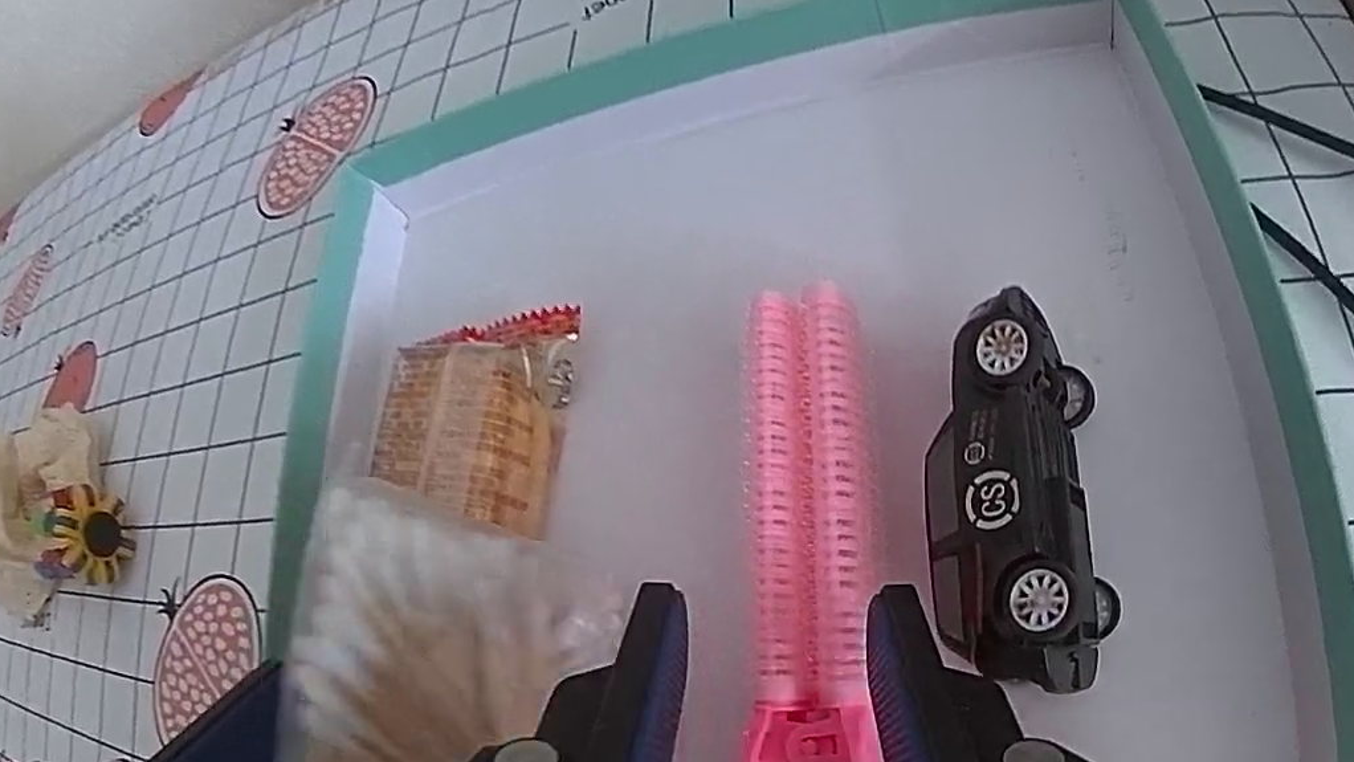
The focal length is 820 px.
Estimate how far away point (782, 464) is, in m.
0.151
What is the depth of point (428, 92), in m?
0.281
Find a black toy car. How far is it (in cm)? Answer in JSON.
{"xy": [1026, 604], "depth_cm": 12.1}
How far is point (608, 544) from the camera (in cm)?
18.1
